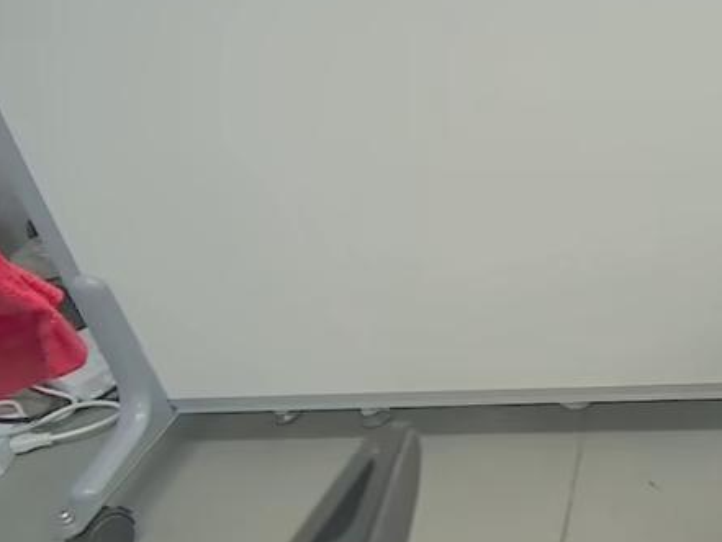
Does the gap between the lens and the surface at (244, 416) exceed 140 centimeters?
no
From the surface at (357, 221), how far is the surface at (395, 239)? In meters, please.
~0.039 meters
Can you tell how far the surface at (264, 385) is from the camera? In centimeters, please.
~95.6 centimeters
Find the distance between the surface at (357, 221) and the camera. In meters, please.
~0.810 meters
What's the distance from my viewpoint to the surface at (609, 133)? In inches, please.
~27.1 inches
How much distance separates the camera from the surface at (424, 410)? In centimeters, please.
~99.9 centimeters
